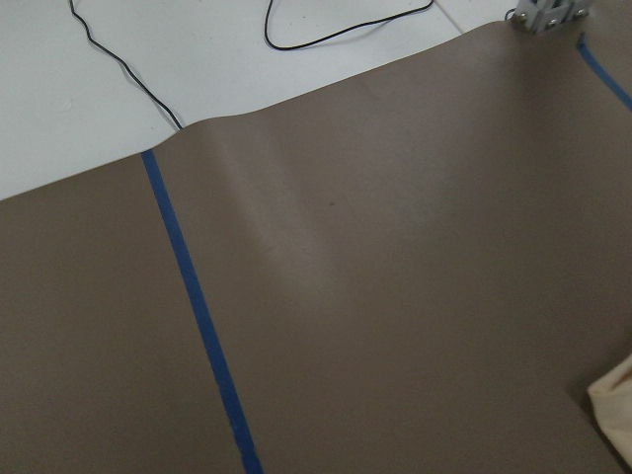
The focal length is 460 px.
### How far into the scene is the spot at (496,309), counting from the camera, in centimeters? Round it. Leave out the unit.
32

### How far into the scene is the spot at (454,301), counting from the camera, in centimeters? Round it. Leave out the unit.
32

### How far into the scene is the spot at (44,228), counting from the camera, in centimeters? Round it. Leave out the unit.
36

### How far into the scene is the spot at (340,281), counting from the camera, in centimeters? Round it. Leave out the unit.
33

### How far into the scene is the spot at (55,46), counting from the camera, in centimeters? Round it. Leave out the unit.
60

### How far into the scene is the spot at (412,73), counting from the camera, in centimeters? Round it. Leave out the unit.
42

